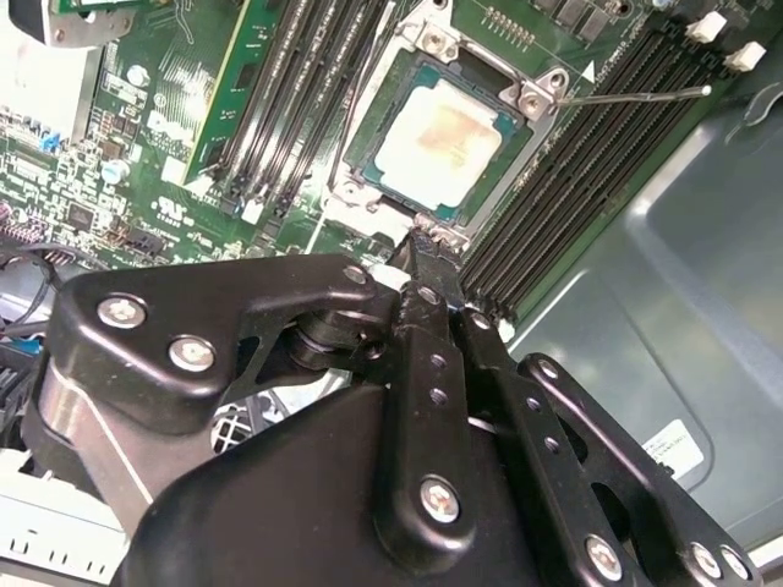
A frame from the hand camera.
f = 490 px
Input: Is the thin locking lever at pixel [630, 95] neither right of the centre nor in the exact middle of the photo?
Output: No.
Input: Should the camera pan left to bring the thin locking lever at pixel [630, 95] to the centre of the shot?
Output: No.
